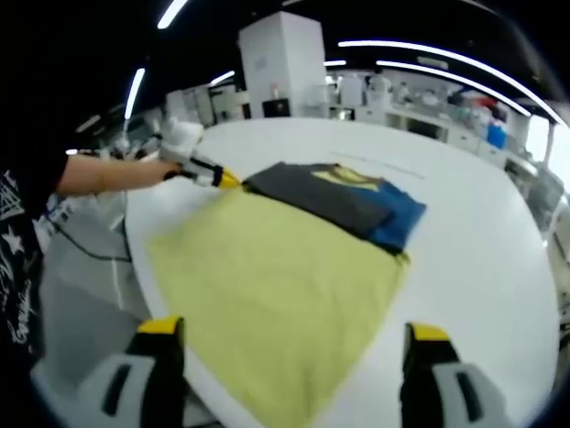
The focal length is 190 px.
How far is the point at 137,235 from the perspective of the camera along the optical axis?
337 mm

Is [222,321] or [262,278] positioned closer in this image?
[222,321]

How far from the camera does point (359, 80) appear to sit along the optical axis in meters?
1.87

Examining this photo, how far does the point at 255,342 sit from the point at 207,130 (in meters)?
1.80

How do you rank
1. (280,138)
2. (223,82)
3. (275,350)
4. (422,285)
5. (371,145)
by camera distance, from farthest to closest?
(223,82) → (280,138) → (371,145) → (422,285) → (275,350)

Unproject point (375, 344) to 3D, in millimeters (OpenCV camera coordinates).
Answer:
(84, 119, 134)

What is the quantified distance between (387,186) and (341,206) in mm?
130

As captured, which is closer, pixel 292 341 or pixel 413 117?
pixel 292 341

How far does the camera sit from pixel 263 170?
471 mm

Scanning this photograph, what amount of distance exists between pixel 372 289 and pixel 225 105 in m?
6.49

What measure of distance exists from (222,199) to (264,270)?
221 mm

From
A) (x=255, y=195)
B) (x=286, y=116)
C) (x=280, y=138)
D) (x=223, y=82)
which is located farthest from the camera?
(x=223, y=82)

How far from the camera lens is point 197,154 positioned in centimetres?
37.0

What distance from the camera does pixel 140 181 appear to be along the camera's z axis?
27.6cm

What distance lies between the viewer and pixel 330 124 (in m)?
0.97

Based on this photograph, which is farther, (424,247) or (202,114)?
(202,114)

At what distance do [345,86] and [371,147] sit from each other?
2.08 m

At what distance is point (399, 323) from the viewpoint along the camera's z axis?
14.6 centimetres

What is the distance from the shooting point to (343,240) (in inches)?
9.92

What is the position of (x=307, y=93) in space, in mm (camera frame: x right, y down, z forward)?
(340, -1945, 2655)

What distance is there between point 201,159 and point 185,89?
635.6cm

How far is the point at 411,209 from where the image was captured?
279mm

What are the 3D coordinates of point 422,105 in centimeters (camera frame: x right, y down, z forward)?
(251.0, -211.0, 248.5)
